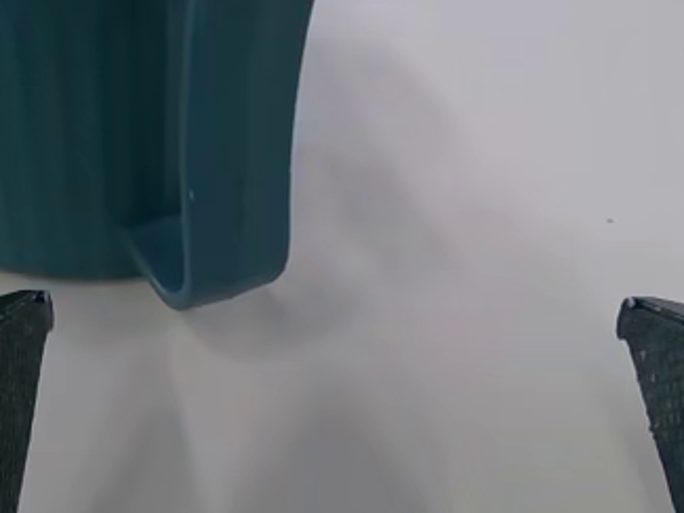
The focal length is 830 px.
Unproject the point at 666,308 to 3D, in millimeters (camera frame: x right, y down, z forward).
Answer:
(36, 6, 100)

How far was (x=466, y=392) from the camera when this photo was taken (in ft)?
0.499

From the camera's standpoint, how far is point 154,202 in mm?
151

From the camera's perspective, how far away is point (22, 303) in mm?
88

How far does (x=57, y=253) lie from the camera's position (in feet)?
0.505

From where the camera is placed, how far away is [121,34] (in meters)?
0.129

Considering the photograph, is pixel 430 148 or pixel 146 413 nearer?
pixel 146 413

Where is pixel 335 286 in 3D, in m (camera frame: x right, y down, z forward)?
(-0.002, 0.006, 0.171)

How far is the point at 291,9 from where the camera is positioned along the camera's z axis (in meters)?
0.111

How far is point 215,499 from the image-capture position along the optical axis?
12.7cm

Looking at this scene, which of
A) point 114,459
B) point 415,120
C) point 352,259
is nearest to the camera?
point 114,459

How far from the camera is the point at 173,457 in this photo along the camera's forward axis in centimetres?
13.2

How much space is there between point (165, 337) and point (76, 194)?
31 mm

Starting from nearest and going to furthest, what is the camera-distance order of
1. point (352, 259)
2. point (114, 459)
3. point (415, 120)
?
point (114, 459), point (352, 259), point (415, 120)

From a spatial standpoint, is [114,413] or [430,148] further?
[430,148]

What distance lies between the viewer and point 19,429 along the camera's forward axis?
0.278 ft

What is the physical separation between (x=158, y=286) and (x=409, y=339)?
0.050 meters

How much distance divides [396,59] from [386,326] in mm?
115

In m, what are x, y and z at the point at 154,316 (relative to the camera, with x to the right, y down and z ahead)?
(-0.036, 0.012, 0.157)

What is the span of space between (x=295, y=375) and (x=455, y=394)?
2.8 centimetres

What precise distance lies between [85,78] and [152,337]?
49 mm

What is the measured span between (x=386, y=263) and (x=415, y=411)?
0.132 feet

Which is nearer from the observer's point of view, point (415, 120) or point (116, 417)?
point (116, 417)
